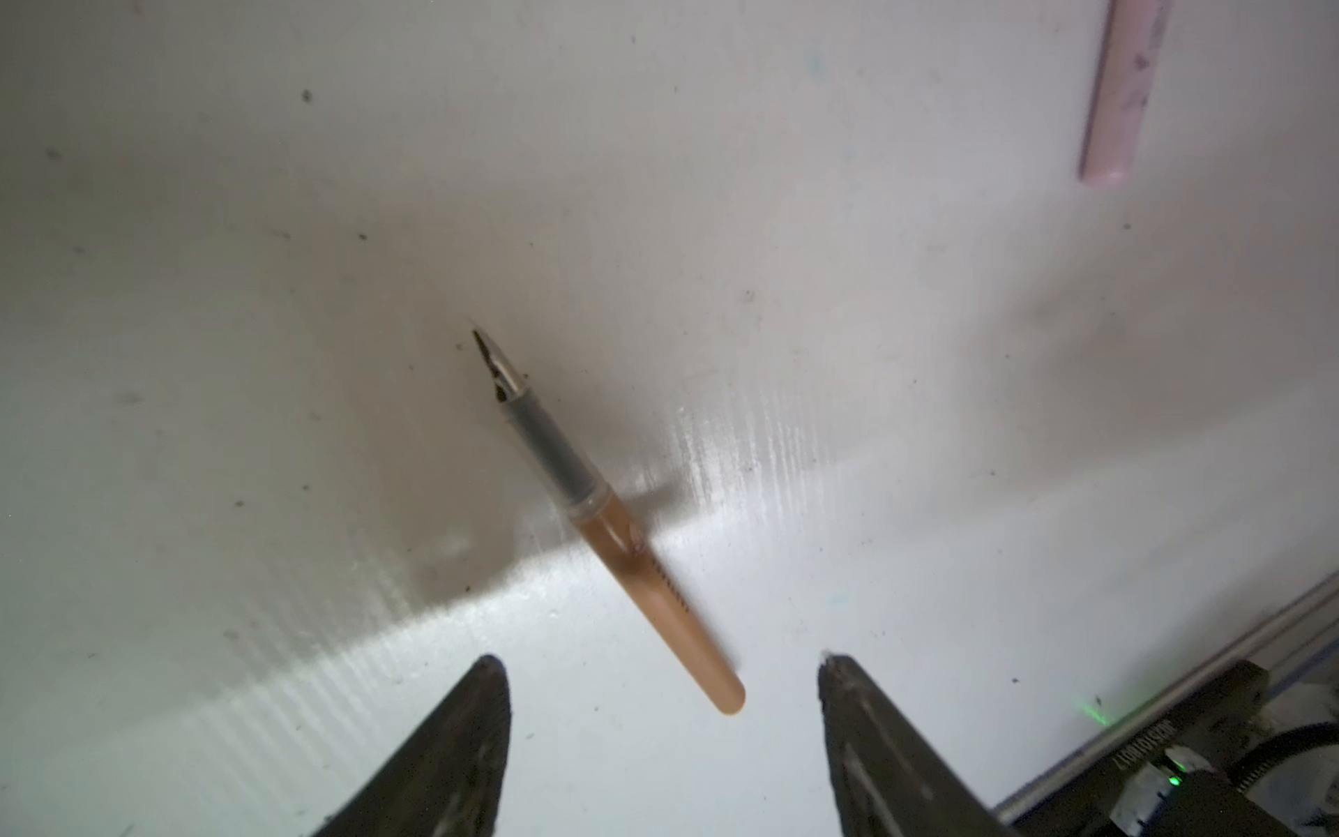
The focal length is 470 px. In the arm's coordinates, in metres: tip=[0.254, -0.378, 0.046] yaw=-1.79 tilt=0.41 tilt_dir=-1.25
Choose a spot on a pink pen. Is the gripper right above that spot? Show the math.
Pink pen: at (1137, 27)
Where the gripper would land: (624, 600)
Gap right in the image ~ 0.134 m
Gap up in the image ~ 0.132 m
Image right, in the arm's axes = (cos(yaw), sin(yaw)) = (cos(-1.79), sin(-1.79)) = (-0.217, -0.976)
Image up, in the arm's axes = (-sin(yaw), cos(yaw)) = (0.976, -0.217)
Move = gap right * image right + gap up * image up = 0.134 * (-0.217, -0.976) + 0.132 * (0.976, -0.217) = (0.100, -0.159) m
Target = tip + move = (0.254, -0.378) + (0.100, -0.159) = (0.354, -0.537) m
Length of the move = sqrt(0.100**2 + (-0.159)**2) = 0.188 m
Lined up (within 0.02 m)? 0.188 >= 0.02, so no
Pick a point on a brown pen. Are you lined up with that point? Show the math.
Brown pen: at (611, 530)
Where the gripper would land: (624, 600)
Gap right in the image ~ -0.003 m
Gap up in the image ~ 0.020 m
Image right, in the arm's axes = (cos(yaw), sin(yaw)) = (cos(-1.79), sin(-1.79)) = (-0.217, -0.976)
Image up, in the arm's axes = (-sin(yaw), cos(yaw)) = (0.976, -0.217)
Move = gap right * image right + gap up * image up = -0.003 * (-0.217, -0.976) + 0.020 * (0.976, -0.217) = (0.020, -0.001) m
Target = tip + move = (0.254, -0.378) + (0.020, -0.001) = (0.274, -0.379) m
Length of the move = sqrt(0.020**2 + (-0.001)**2) = 0.02002 m
Lined up (within 0.02 m)? 0.02002 >= 0.02, so no
